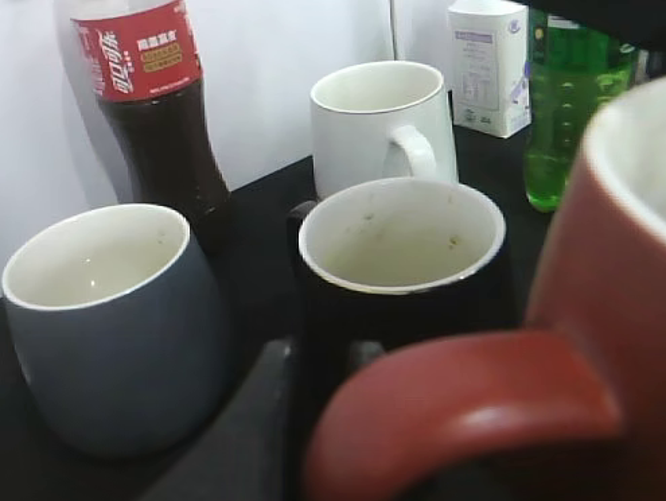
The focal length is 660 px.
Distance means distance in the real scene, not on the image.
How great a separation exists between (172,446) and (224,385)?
3.2 centimetres

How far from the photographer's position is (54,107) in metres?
0.38

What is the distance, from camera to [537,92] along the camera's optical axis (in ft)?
1.22

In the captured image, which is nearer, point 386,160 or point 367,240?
point 367,240

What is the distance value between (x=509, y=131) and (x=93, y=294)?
1.060 feet

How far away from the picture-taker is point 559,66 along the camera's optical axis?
34.9cm

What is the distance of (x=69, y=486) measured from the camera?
27.3 centimetres

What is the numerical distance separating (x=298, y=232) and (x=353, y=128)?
0.09 m

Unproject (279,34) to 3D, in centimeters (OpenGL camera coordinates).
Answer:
(-3.7, 15.0, -45.0)

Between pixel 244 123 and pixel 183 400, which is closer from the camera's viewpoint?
pixel 183 400

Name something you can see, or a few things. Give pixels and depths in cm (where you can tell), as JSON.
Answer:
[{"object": "handle", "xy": [455, 416]}, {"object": "cola bottle", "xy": [145, 86], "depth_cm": 33.8}, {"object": "grey cup", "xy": [119, 322], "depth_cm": 24.9}, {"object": "white mug", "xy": [381, 124], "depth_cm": 35.6}, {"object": "green bottle", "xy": [569, 100], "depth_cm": 35.8}, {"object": "black cup", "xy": [404, 261], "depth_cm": 30.1}]

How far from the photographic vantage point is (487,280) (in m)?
0.24

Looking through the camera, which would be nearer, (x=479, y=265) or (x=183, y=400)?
(x=479, y=265)

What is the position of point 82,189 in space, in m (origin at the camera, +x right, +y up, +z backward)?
(-0.156, 0.038, -0.408)

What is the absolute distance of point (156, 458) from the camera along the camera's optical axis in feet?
0.92

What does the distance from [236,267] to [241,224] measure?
0.05m

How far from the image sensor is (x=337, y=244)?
28.4cm

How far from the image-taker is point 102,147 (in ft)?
1.33
